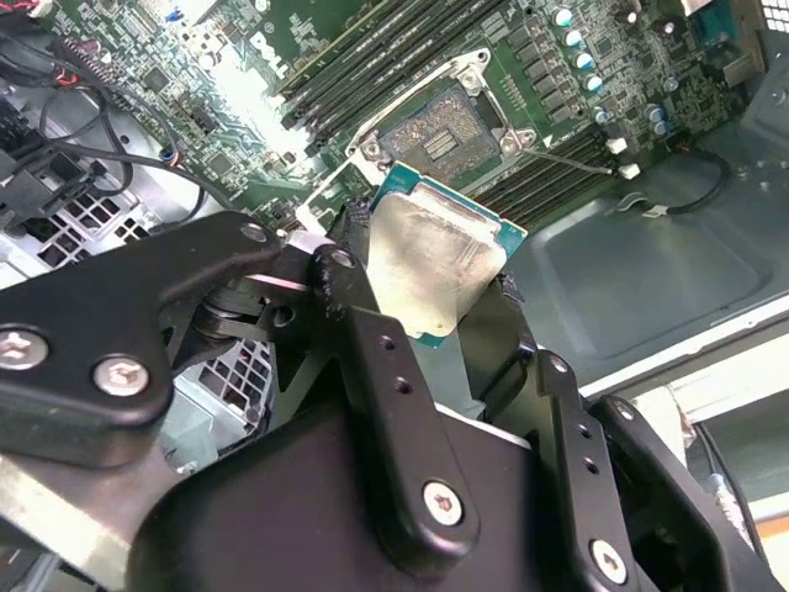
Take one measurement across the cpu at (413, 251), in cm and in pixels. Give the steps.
Physical span ≈ 4.0 cm
Edges: (368, 225), (481, 291)
Span in the image = √((481 - 368)² + (291 - 225)²) = 131 px
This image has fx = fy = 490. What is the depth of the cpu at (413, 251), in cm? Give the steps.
Depth = focal length × physical span / span in the image = 490 × 4.0 / 131 = 15.0 cm
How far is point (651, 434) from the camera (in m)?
0.107
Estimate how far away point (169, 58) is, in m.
0.279
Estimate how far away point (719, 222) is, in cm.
25.0
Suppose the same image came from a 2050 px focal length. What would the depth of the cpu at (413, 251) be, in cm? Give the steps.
Depth = focal length × physical span / span in the image = 2050 × 4.0 / 131 = 62.6 cm
